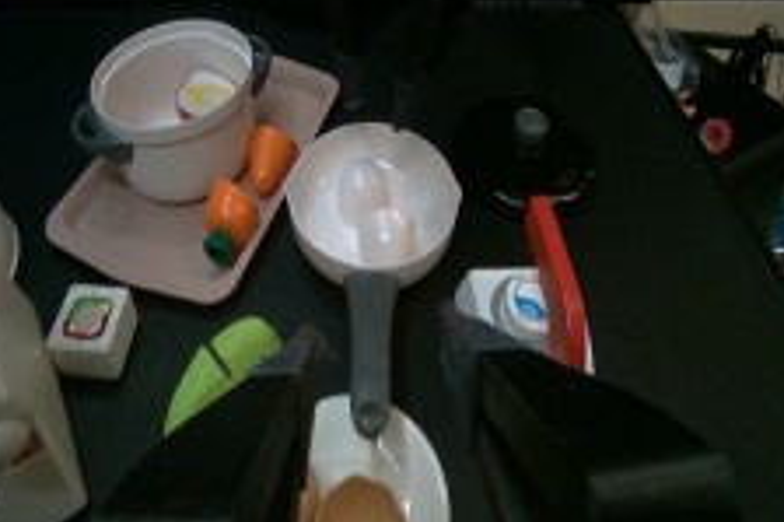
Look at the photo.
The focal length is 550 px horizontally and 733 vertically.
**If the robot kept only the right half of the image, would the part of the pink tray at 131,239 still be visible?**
no

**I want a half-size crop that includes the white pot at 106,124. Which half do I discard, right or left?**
right

